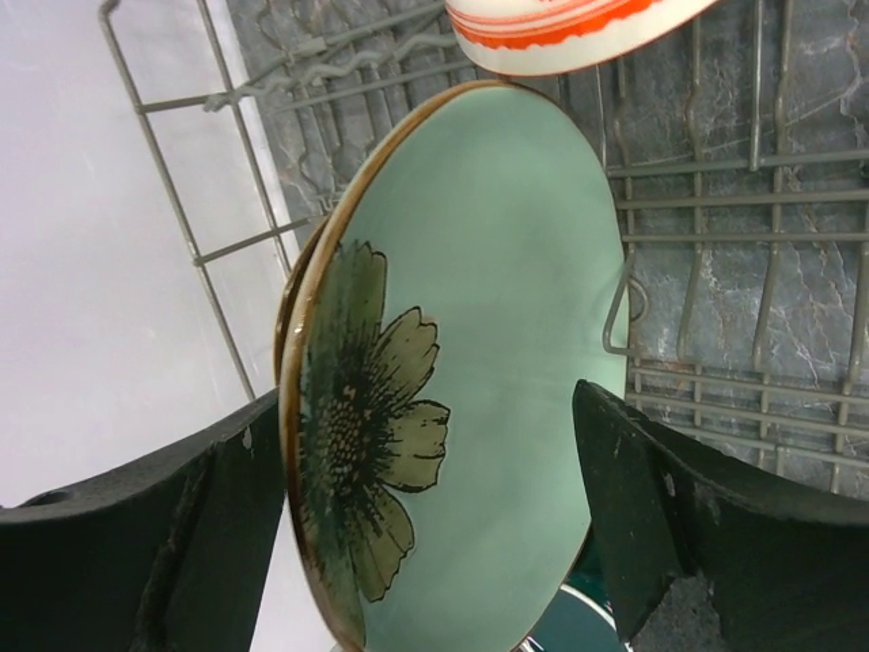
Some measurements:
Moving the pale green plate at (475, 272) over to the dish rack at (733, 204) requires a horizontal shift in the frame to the right.
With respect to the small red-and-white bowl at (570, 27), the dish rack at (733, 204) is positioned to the right in the frame.
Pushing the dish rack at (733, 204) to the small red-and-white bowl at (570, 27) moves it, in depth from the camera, closer
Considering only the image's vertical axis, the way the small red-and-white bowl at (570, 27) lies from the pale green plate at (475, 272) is up.
